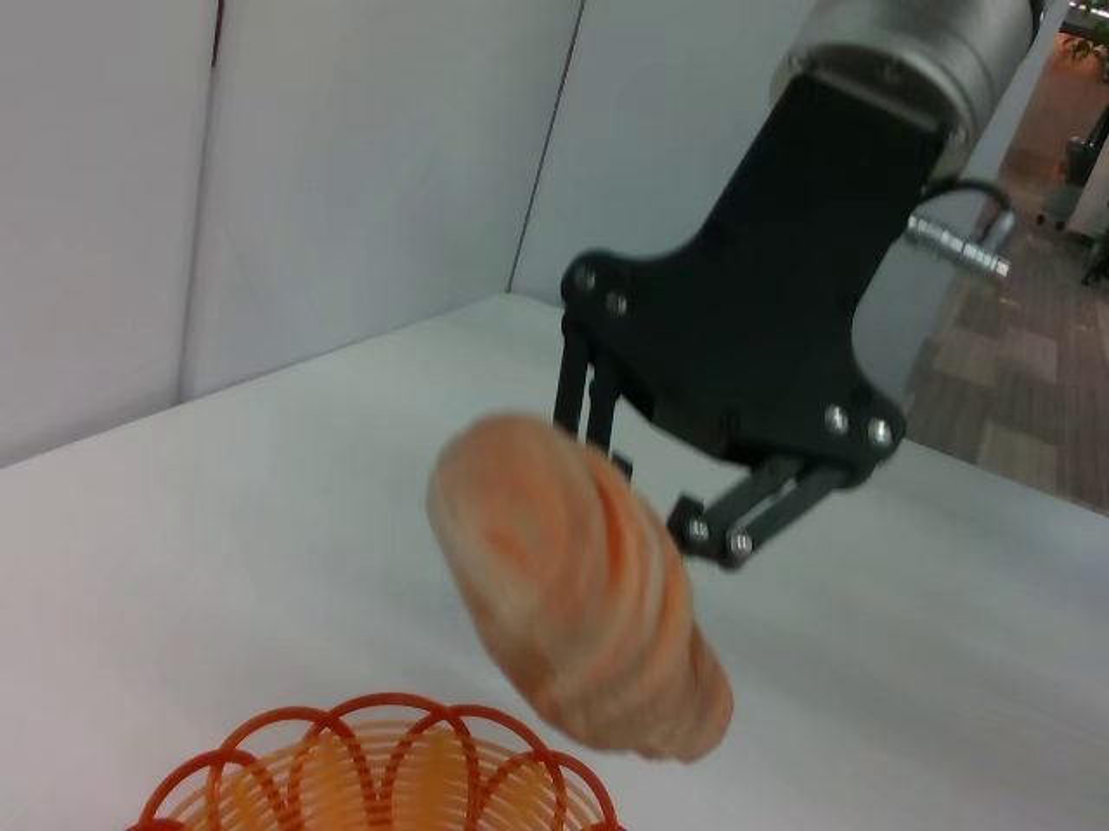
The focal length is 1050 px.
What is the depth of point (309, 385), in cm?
62.1
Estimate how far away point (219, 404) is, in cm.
57.2
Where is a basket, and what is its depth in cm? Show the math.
Position in the image: (359, 771)
Edges: (188, 762), (579, 762)
Size in pixels = 579 − 188 = 391 px
True size ≈ 11.0 cm
Depth = focal length × true size / size in pixels = 1050 × 11.0 / 391 = 29.5 cm
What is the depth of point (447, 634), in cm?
43.2
